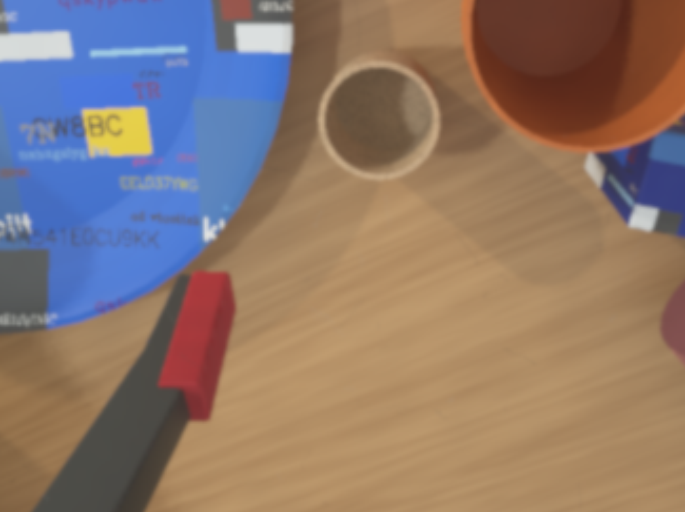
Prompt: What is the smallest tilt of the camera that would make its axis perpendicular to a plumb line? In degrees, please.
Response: Around 67°

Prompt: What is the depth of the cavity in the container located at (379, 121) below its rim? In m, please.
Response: Around 0.03 metres

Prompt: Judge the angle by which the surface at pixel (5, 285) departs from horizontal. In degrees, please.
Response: Around 24°

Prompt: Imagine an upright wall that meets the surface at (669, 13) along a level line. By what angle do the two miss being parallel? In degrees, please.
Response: Around 5°

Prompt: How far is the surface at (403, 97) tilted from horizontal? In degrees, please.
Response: Around 0°

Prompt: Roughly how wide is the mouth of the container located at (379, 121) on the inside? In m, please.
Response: Around 0.04 metres

